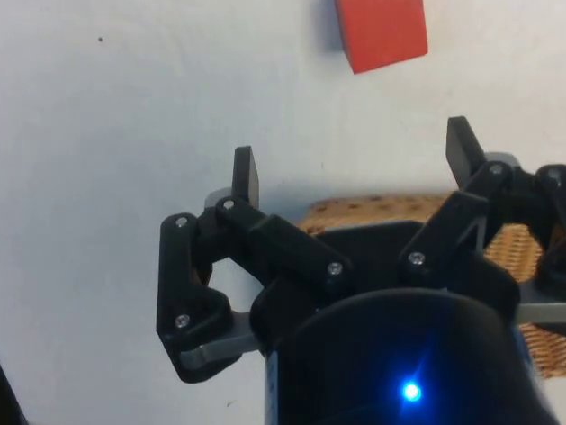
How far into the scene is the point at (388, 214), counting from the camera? 413 millimeters.
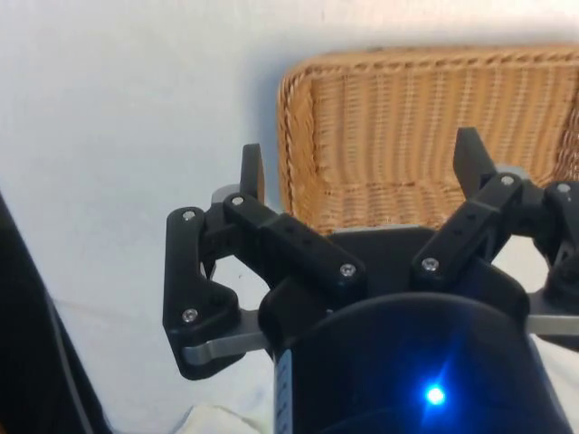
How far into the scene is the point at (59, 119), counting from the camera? 512 millimeters.
